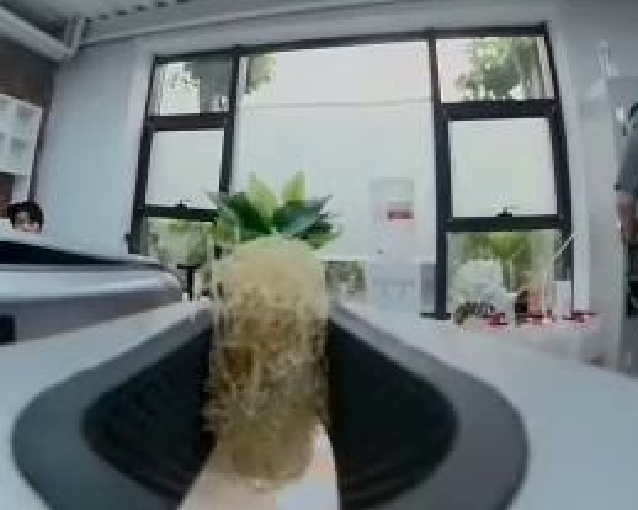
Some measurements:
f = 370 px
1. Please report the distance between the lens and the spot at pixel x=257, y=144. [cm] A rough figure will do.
The spot at pixel x=257, y=144 sits about 295 cm away.
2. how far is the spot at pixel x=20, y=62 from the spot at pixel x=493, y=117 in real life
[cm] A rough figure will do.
It comes to 431 cm.
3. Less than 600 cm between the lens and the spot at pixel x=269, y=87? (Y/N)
Y
